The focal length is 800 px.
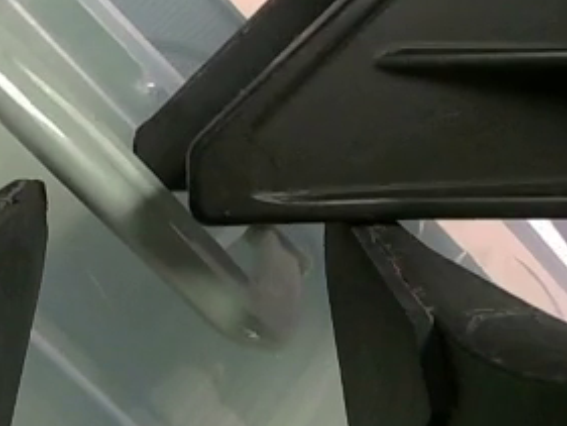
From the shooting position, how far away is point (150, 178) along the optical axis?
162mm

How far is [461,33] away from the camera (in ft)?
0.400

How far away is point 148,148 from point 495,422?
112 millimetres

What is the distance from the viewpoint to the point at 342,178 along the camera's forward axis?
0.394 feet

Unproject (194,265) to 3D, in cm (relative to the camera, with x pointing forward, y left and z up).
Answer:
(16.7, 1.9, -1.1)

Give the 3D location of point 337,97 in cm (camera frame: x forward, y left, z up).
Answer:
(11.8, -0.8, 1.7)

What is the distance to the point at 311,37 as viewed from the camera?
4.56 inches

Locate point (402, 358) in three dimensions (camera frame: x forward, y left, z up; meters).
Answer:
(0.091, -0.013, -0.016)

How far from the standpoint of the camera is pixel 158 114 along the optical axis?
0.161 meters

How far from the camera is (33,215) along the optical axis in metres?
0.141

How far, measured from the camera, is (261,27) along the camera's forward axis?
16.4 cm

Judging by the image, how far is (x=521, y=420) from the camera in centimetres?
5.8

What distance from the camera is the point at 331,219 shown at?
120 mm
